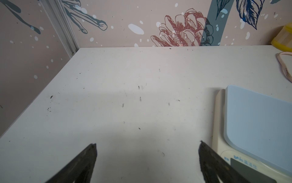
1. Whether the pale blue platform located at 255,123 is to the gripper's right.
a. Yes b. No
a.
2. What distance is the pale blue platform located at 255,123 from the camera at?
a. 0.03 metres b. 0.07 metres c. 0.15 metres d. 0.01 metres
c.
